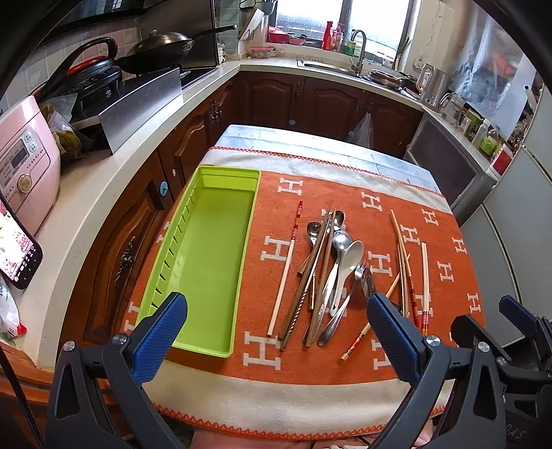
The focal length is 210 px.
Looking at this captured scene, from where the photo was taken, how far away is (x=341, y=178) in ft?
1.439

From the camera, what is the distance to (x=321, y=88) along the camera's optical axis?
0.906m

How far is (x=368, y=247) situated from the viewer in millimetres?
338

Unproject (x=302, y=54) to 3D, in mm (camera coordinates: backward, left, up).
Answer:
(-1110, -201, 1303)

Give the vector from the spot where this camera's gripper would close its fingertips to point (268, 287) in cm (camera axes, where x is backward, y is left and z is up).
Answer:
(-15.3, 0.8, -3.8)

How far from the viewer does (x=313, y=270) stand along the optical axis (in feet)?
0.952

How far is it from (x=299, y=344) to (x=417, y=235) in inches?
12.73

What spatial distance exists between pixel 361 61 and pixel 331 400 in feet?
5.601

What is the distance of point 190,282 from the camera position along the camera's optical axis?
0.273 meters

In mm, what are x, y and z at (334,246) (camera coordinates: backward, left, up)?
(-328, -95, -19)

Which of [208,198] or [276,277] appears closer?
[276,277]

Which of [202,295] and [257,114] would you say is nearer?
[202,295]

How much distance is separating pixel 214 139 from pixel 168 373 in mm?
811

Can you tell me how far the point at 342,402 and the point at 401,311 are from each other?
16.1cm

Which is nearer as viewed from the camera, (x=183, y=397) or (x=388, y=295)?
(x=183, y=397)

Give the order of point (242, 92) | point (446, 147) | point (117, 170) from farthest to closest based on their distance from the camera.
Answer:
point (242, 92), point (446, 147), point (117, 170)

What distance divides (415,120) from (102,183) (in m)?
1.445

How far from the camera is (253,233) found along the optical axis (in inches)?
13.15

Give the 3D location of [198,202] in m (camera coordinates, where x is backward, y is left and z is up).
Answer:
(-0.358, 0.135, 0.057)

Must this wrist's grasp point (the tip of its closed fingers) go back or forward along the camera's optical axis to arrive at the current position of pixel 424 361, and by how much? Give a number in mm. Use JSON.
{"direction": "back", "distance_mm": 78}

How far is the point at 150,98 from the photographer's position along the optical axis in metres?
0.351

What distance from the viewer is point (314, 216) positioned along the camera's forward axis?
0.367 m

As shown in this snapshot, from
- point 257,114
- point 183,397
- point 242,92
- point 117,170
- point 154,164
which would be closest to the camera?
point 183,397

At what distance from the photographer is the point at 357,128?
105.2cm

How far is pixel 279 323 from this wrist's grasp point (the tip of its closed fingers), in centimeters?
14.8

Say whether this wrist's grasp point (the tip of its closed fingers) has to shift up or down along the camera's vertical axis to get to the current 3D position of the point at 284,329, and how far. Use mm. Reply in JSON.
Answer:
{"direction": "down", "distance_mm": 84}

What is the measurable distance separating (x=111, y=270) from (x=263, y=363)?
306 millimetres
